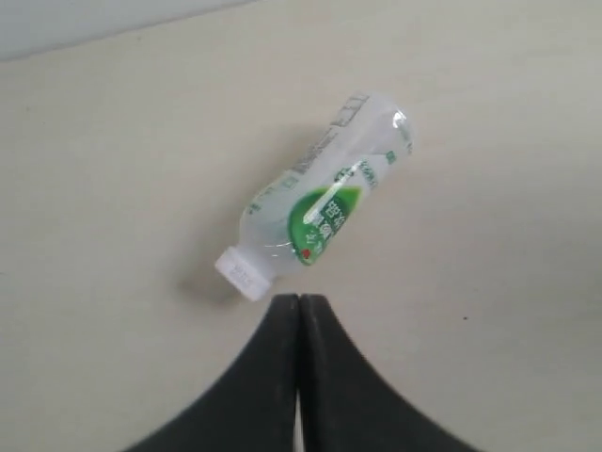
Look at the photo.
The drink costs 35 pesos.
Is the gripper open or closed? The gripper looks closed, with its dark fingers together.
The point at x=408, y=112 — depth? 40.1 centimeters
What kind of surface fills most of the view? a plain, pale beige surface
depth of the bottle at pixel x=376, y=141 33.0 centimeters
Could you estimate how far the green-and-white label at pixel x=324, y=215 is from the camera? 31.8 centimeters
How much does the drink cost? 35 pesos
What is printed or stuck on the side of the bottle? a green and white label
